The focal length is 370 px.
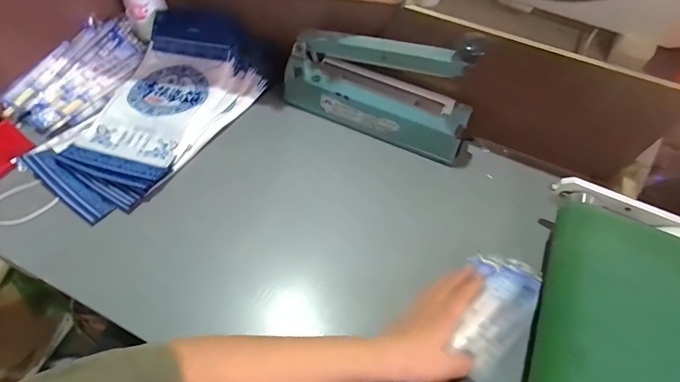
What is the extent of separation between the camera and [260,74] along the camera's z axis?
657mm

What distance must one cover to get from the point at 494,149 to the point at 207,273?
1.853 ft

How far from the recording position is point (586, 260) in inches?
16.76

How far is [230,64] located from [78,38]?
273 millimetres

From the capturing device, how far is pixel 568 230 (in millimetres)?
443

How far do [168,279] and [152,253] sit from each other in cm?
6.2

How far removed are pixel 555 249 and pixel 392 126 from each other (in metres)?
0.281

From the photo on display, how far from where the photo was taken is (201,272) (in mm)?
705

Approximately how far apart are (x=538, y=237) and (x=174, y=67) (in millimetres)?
657

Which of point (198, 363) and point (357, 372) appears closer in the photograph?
point (198, 363)

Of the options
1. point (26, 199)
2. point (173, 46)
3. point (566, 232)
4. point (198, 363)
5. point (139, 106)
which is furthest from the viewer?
point (173, 46)

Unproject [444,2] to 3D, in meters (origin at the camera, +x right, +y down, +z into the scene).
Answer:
(0.166, -0.300, 0.586)

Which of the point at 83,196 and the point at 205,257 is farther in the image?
the point at 205,257

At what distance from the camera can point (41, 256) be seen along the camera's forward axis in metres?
0.537

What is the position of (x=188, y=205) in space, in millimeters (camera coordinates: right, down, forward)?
(-271, 26, 659)

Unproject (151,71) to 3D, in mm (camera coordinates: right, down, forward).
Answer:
(-333, -210, 650)

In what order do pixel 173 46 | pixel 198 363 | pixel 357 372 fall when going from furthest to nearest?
pixel 173 46 > pixel 357 372 > pixel 198 363

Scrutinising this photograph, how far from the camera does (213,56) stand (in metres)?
0.659

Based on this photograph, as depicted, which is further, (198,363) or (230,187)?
(230,187)

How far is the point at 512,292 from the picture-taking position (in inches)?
16.73

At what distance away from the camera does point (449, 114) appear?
0.539 m

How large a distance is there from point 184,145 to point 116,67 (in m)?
0.238

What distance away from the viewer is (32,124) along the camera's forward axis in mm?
575
